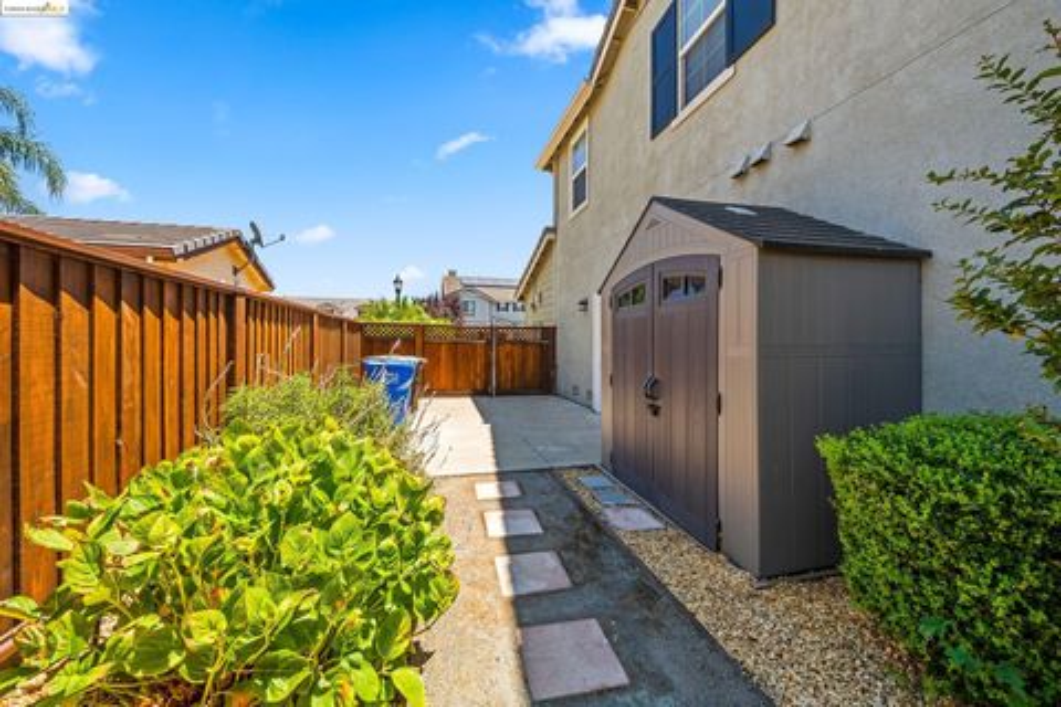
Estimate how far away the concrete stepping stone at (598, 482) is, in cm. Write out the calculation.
Edge pixels: (579, 481), (612, 481)
Actual size ≈ 35.0 cm
Size in the image = 612 − 579 = 33 px
Focal length ≈ 470 px
Depth = focal length × actual size ÷ size in the image = 470 × 35.0 ÷ 33 = 498.5 cm
